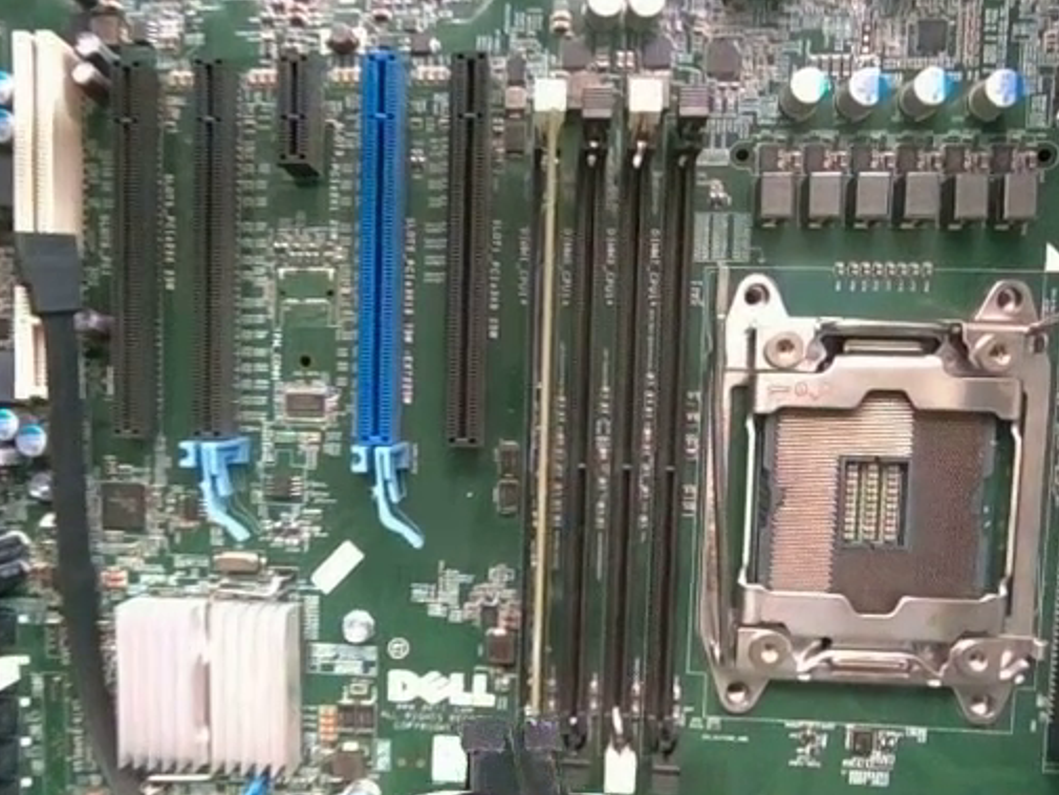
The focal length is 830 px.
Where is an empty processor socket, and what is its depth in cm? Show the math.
Pixel: (879, 493)
Opposite edges: (871, 683), (883, 320)
Apparent size = sqrt((883 - 871)^2 + (683 - 320)^2) = 363 px
True size: about 8.4 cm
Distance = focal length * true size / apparent size = 830 * 8.4 / 363 = 19.2 cm
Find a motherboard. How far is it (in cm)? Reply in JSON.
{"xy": [332, 261], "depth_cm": 20.1}
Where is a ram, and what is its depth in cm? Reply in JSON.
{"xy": [542, 407], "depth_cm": 19.5}
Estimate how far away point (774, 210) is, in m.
0.18
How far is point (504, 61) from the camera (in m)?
0.19
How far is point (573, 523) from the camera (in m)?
0.20
